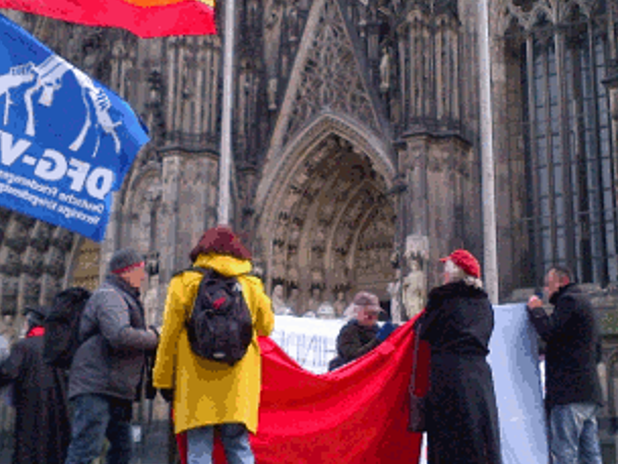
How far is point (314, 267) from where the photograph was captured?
22429mm

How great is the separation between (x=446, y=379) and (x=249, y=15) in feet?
56.6

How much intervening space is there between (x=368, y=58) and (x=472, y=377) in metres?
14.9

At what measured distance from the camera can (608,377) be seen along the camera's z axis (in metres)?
17.3

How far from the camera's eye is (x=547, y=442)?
26.1 ft

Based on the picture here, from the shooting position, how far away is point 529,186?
20144 millimetres

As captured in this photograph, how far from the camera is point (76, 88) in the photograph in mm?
7424

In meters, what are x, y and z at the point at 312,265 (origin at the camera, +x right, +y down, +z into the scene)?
(0.07, 0.72, 22.41)

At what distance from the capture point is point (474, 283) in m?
7.26

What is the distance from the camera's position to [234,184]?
72.2ft

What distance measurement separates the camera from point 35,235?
2587 centimetres

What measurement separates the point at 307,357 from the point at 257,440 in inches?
190

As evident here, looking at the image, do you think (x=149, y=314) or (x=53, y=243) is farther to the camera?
(x=53, y=243)

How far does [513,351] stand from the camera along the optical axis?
26.6ft

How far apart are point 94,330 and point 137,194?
15862mm

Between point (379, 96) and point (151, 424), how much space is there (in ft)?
26.2

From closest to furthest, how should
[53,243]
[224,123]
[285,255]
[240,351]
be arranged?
1. [240,351]
2. [224,123]
3. [285,255]
4. [53,243]

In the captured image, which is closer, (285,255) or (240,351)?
(240,351)

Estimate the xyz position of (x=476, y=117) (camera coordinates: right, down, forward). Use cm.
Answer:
(327, -224, 2009)

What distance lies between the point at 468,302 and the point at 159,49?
16653 millimetres

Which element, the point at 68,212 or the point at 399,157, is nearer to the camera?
the point at 68,212

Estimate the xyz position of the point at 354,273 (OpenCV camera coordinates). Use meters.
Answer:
(1.01, 0.91, 22.86)

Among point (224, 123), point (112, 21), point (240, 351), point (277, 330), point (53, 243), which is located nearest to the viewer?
point (240, 351)
